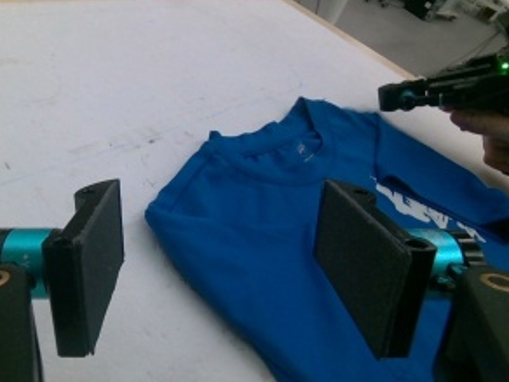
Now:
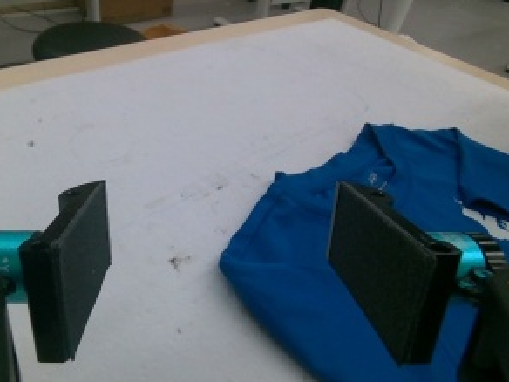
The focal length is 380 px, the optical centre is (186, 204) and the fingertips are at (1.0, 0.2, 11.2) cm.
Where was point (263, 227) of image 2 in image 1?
[193, 183]
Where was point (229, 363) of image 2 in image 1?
[148, 314]
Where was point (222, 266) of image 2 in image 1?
[148, 218]
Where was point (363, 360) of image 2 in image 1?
[280, 313]
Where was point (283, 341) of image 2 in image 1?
[205, 293]
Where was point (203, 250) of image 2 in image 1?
[129, 201]
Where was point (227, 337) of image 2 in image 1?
[148, 288]
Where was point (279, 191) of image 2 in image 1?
[212, 149]
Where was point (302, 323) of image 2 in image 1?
[225, 276]
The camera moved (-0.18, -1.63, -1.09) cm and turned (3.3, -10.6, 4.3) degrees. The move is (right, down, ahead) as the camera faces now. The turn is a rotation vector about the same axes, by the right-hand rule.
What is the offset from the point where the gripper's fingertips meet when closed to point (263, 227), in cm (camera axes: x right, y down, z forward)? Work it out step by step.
In image 1: (193, 183)
Lens distortion: small
Corrected for the turn = (193, 183) rotated by (-3.3, 10.6, -4.3) degrees = (263, 202)
Parallax in y = 202 − 227 = -25 px
Pixels from centre = 202 − 204 = -2 px
Depth = (focal length × move down − pixels from centre × move ahead) / parallax = (380 × (-1.63) − (-2) × (-1.09)) / (-25) = (-619.4 − 2.18) / (-25) = -621.58 / (-25) = 24.9 cm
Right of the camera = (x − centre x) × depth / focal length = (263 − 186) × 24.9 / 380 = 5.0 cm
Down from the camera = (y − centre y) × depth / focal length = (227 − 204) × 24.9 / 380 = 1.5 cm
From the fingertips = (right, down, depth) − fingertips = (5.0, 1.5, 24.9) − (1.0, 0.2, 11.2) = (4.0, 1.3, 13.7) cm
Between the fingers? no
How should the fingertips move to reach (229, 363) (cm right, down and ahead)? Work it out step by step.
In image 1: (148, 314)
Lens distortion: small
Corrected for the turn = (148, 314) rotated by (-3.3, 10.6, -4.3) degrees = (228, 338)
Parallax in y = 338 − 363 = -25 px
Pixels from centre = 338 − 204 = 134 px
Depth = (focal length × move down − pixels from centre × move ahead) / parallax = (380 × (-1.63) − 134 × (-1.09)) / (-25) = (-619.4 − (-146.06)) / (-25) = -473.34 / (-25) = 18.9 cm
Right of the camera = (x − centre x) × depth / focal length = (229 − 186) × 18.9 / 380 = 2.1 cm
Down from the camera = (y − centre y) × depth / focal length = (363 − 204) × 18.9 / 380 = 7.9 cm
From the fingertips = (right, down, depth) − fingertips = (2.1, 7.9, 18.9) − (1.0, 0.2, 11.2) = (1.1, 7.7, 7.7) cm
Between the fingers? no
